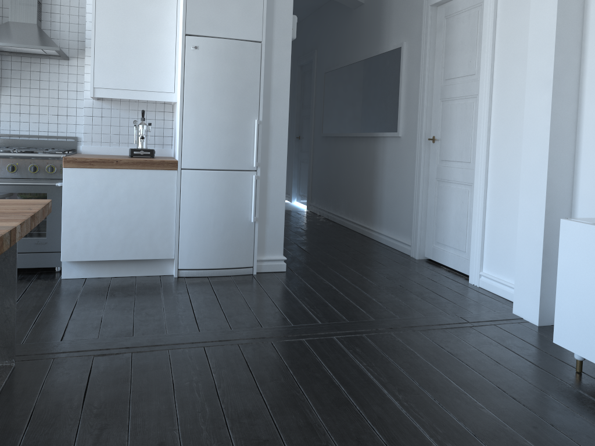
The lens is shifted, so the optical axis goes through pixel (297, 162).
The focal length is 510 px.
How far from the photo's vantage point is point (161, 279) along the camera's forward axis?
12.4 feet

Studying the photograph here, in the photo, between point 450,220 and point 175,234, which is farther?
point 450,220

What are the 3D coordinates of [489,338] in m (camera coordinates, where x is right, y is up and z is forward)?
(1.07, -0.98, 2.85)

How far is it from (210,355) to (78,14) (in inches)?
126

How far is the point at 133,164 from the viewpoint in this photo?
371 centimetres

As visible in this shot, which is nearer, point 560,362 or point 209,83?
point 560,362

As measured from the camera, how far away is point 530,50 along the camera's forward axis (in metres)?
3.21

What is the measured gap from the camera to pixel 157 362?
2379mm

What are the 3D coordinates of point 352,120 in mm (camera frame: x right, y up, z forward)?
(684, 518, 6373)

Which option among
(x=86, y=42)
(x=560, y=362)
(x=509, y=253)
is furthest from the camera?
(x=86, y=42)

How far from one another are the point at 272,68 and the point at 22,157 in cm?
194

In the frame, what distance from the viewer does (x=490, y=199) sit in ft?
12.6

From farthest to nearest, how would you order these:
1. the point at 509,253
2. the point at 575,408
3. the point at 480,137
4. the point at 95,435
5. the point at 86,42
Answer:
the point at 86,42 > the point at 480,137 > the point at 509,253 > the point at 575,408 > the point at 95,435

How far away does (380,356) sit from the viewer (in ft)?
8.36

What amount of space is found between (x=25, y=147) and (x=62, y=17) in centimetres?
113

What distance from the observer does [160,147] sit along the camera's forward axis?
443 centimetres

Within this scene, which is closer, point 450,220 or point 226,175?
point 226,175

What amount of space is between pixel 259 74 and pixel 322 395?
2485 millimetres

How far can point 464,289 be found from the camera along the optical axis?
3827 mm

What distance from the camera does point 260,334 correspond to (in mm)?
2765

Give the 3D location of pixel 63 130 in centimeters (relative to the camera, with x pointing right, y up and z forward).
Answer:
(-198, 26, 433)

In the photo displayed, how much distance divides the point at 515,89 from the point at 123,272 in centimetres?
314

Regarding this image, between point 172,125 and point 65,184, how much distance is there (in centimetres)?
112
